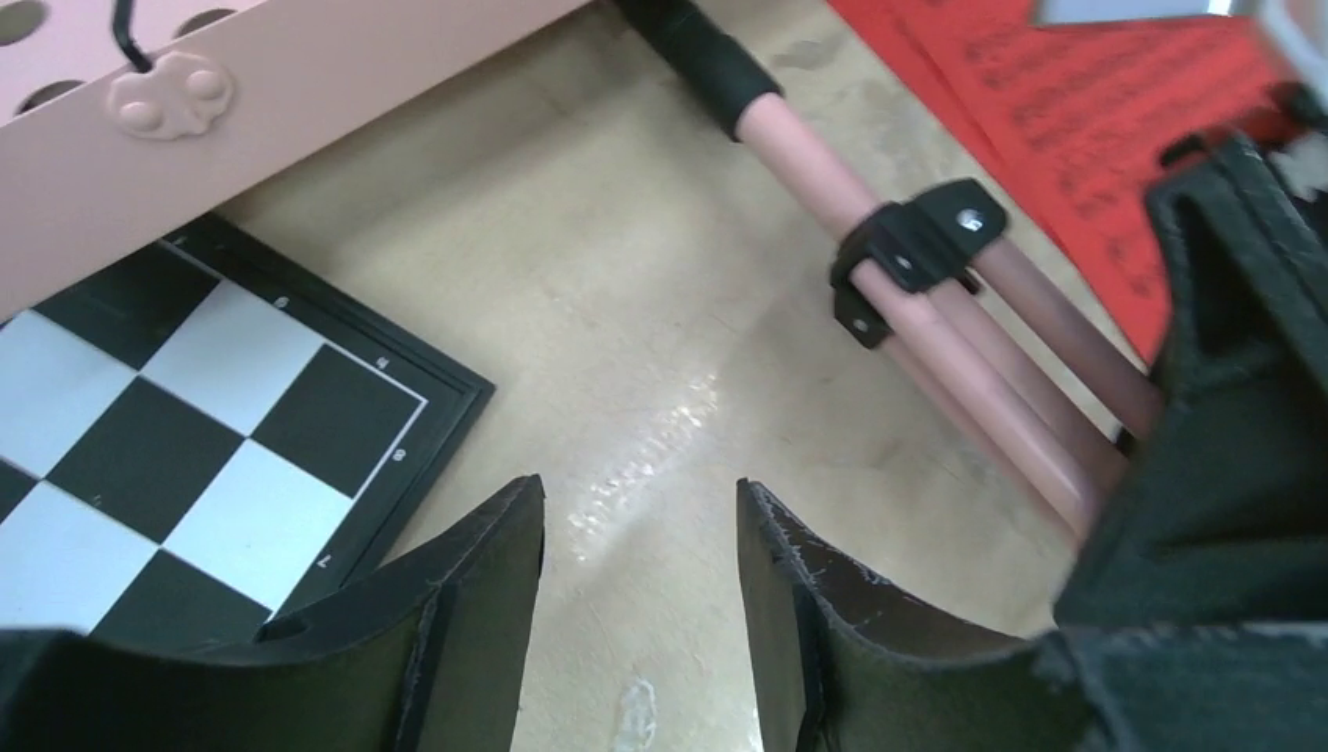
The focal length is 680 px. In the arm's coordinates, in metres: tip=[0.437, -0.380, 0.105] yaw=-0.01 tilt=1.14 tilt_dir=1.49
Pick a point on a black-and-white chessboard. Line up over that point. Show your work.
Black-and-white chessboard: at (190, 439)
Spot straight below the gripper: (607, 525)
Gap right in the picture ≈ -0.121 m
Gap up in the picture ≈ 0.019 m
Picture right, in the arm's axes = (cos(yaw), sin(yaw)) = (cos(-0.01), sin(-0.01)) = (1.000, -0.010)
Picture up, in the arm's axes = (-sin(yaw), cos(yaw)) = (0.010, 1.000)
Move = gap right · picture right + gap up · picture up = -0.121 · (1.000, -0.010) + 0.019 · (0.010, 1.000) = (-0.121, 0.020) m
Goal = tip + move = (0.437, -0.380) + (-0.121, 0.020) = (0.316, -0.360) m
Distance to move = √((-0.121)² + 0.020²) = 0.123 m
Lined up before the move (within 0.02 m)? 0.123 ≥ 0.02, so no
